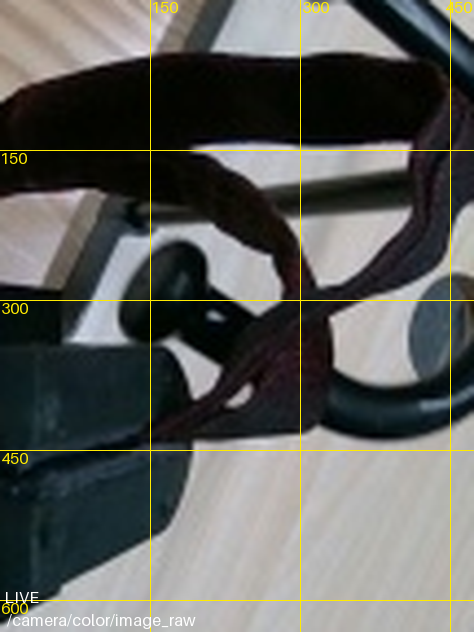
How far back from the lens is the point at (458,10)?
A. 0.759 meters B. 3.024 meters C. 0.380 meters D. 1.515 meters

C

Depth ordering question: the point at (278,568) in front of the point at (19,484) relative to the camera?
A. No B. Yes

A

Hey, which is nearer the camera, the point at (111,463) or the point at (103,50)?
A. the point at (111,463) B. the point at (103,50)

A

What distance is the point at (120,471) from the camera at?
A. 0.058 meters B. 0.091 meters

B

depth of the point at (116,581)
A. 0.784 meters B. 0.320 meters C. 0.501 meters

B

